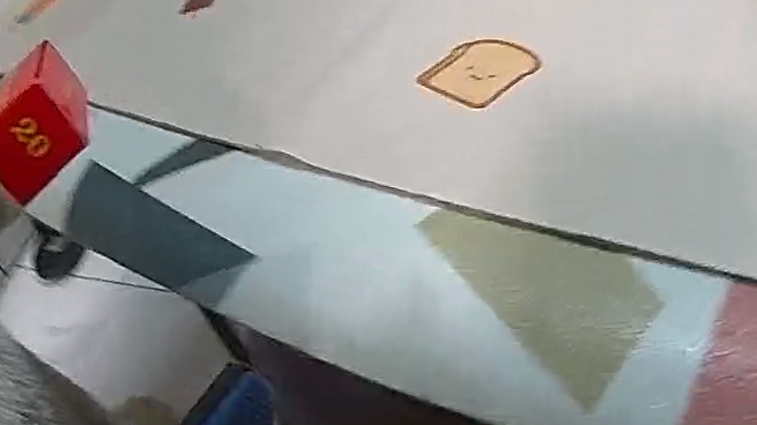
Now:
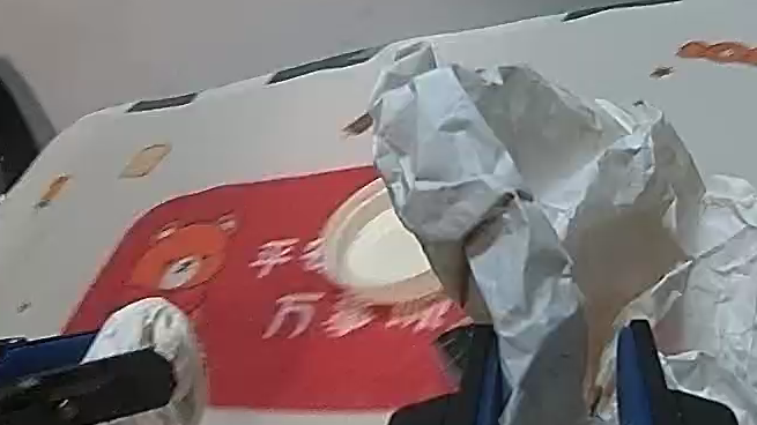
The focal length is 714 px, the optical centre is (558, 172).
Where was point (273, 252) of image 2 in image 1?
out of view
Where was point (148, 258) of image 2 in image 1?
out of view
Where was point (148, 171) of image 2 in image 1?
out of view
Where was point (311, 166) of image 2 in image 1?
out of view
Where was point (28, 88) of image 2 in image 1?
out of view
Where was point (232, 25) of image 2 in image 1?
out of view
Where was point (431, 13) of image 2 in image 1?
out of view
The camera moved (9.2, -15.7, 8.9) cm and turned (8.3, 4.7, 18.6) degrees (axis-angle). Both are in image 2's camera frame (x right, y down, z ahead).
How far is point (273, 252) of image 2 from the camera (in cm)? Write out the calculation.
Same point in image 1: out of view, so can't triangulate
Depth ≈ 38.0 cm
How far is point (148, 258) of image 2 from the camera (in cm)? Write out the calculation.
Same point in image 1: out of view, so can't triangulate
Depth ≈ 40.7 cm
